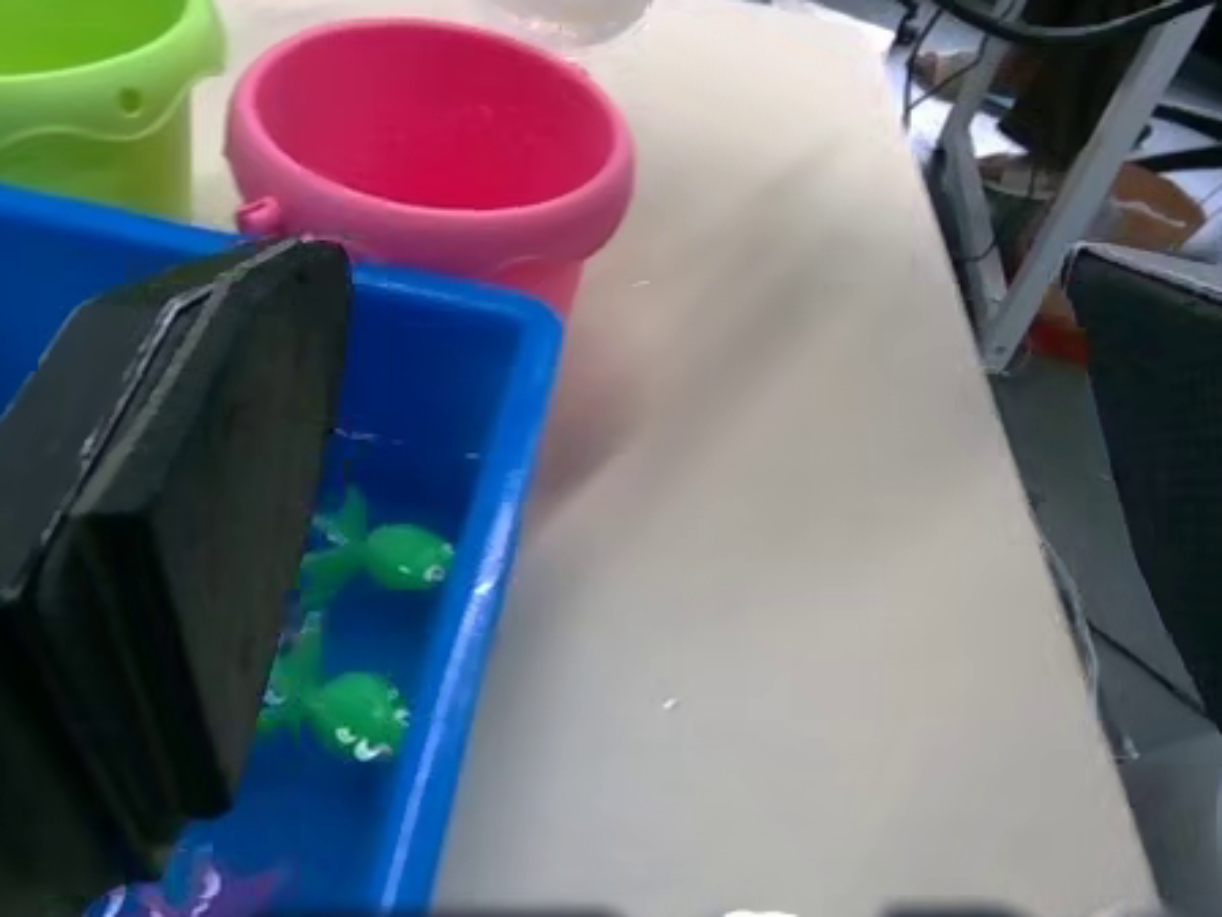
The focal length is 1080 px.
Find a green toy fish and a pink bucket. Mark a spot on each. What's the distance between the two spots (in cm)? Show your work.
Green toy fish: pixel (405, 558), depth ≈ 27.1 cm
Pink bucket: pixel (440, 148), depth ≈ 35.6 cm
Gap across the image ≈ 11.7 cm
Depth gap = 35.6 − 27.1 = 8.5 cm
Total distance = √(gap across the image² + depth gap²) = √(11.7² + 8.5²) = 14.5 cm
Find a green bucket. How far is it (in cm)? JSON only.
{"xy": [69, 75], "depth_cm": 28.0}
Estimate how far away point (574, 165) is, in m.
0.340
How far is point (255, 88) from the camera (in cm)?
29.1
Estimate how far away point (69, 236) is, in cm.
26.2
